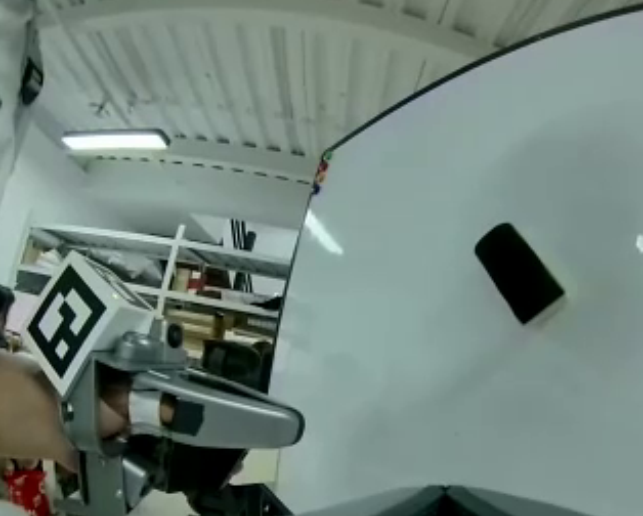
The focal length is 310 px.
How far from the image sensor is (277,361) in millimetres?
728

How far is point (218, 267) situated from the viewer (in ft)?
11.44

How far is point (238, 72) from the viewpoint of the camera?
128.52 inches

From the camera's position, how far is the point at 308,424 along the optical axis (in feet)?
1.74

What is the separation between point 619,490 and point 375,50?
3.16 meters

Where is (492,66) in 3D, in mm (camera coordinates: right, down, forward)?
(288, -389, 512)

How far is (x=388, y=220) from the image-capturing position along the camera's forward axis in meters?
0.56

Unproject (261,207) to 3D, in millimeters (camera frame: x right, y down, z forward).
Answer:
(-834, -688, 4594)

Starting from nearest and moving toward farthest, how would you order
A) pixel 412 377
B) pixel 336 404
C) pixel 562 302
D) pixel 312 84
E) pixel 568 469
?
pixel 568 469 → pixel 562 302 → pixel 412 377 → pixel 336 404 → pixel 312 84

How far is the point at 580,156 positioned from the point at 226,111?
417.4 centimetres

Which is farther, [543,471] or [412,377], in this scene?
[412,377]

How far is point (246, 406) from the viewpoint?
174 millimetres

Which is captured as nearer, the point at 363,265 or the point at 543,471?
the point at 543,471

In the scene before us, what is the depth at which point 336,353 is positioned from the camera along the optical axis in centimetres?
52.9

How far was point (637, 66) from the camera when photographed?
0.25 m

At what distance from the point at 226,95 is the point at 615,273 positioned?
4098 millimetres

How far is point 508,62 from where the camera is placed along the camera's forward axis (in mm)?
476

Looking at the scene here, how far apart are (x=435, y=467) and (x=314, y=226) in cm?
65.1

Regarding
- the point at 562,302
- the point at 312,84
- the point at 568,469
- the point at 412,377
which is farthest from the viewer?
the point at 312,84

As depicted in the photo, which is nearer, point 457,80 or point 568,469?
point 568,469

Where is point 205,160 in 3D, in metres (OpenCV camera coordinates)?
(-1.553, -1.284, 4.380)

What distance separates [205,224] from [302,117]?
2.20 meters

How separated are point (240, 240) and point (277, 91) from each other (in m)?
2.27
